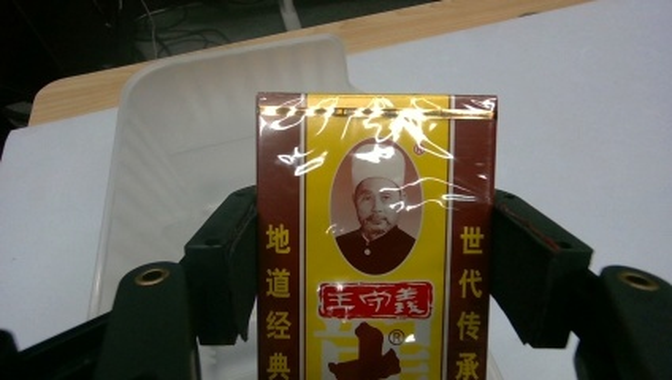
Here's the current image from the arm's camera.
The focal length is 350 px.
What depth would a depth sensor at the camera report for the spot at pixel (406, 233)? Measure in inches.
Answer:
About 3.0 in
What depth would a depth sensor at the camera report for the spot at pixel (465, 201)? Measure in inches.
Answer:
About 3.1 in
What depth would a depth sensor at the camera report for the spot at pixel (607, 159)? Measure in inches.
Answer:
About 10.3 in
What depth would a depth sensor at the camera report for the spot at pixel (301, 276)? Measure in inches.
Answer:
About 3.0 in
